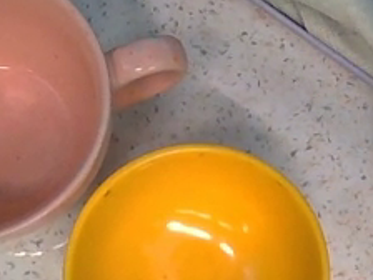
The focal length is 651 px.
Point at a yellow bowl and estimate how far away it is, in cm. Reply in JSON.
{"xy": [197, 274], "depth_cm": 31.6}
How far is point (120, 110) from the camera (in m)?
0.335
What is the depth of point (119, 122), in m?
0.335
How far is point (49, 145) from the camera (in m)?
0.318
